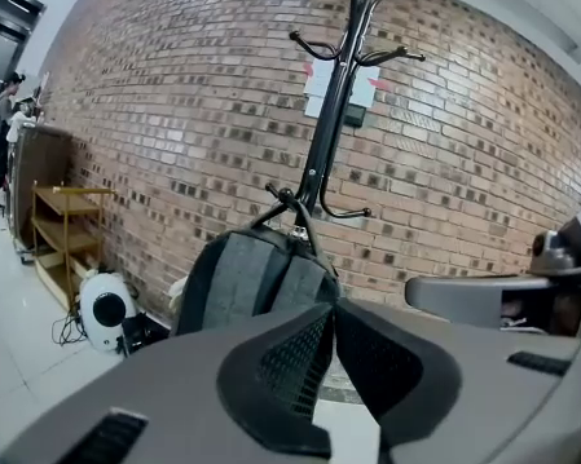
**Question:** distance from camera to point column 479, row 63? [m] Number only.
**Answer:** 0.454

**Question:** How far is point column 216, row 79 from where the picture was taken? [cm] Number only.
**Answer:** 77.1

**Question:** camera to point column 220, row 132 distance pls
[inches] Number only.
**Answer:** 31.8

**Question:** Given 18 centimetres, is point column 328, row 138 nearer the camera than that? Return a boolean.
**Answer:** False

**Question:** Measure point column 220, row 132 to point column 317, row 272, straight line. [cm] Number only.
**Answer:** 80.6

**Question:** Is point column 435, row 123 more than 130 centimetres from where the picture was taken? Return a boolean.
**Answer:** False

